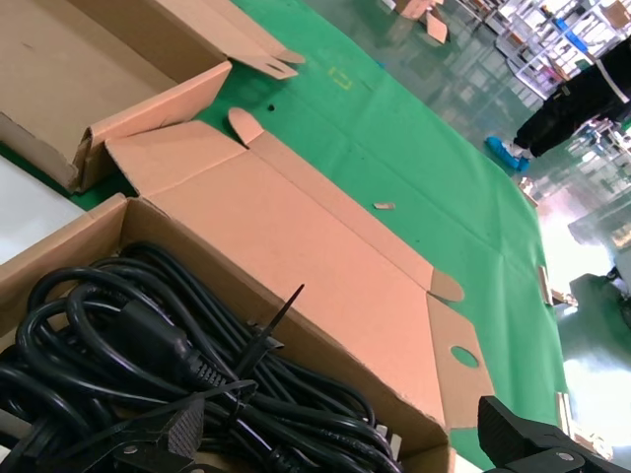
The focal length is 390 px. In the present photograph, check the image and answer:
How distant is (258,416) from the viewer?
18.1cm

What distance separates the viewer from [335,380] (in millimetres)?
233

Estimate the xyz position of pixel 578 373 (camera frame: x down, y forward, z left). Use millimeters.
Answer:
(766, 2165, -1477)

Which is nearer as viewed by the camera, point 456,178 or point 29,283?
point 29,283

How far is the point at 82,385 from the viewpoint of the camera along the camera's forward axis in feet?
0.52

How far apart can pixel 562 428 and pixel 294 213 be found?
36.5cm

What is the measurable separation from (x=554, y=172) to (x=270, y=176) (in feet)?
15.12

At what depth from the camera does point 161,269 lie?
8.76 inches

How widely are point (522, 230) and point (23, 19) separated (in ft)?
2.24

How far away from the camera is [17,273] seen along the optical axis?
6.39 inches

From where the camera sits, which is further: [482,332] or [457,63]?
[457,63]

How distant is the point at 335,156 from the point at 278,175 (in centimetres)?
11.2

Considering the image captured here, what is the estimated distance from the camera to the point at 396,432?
248mm

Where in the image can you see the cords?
[148, 336]

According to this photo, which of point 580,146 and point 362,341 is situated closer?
point 362,341

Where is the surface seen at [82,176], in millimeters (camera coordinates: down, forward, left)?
(-40, 245, 151)

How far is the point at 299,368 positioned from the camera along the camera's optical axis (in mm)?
232

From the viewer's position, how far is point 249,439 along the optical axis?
18.3 centimetres
